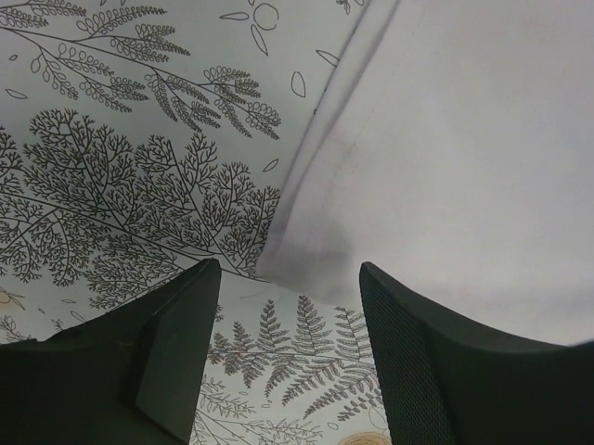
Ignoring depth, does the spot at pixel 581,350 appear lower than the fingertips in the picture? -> yes
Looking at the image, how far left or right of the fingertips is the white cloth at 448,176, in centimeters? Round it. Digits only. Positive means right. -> +7
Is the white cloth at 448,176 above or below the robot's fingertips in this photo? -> above
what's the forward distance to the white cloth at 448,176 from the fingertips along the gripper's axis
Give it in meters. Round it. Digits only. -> 0.03
